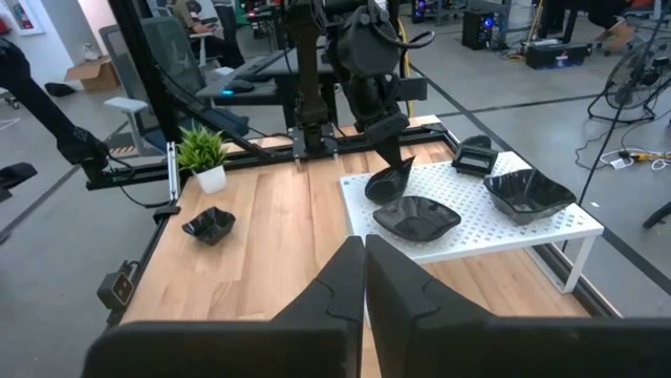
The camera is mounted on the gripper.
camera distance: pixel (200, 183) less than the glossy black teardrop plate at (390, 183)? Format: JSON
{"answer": false}
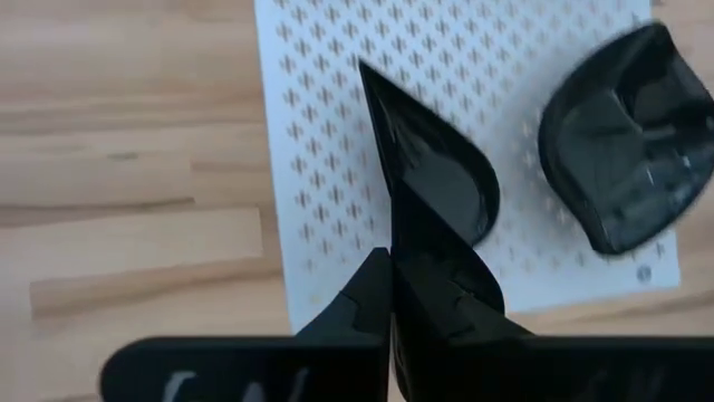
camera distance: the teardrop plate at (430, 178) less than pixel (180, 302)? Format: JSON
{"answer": true}
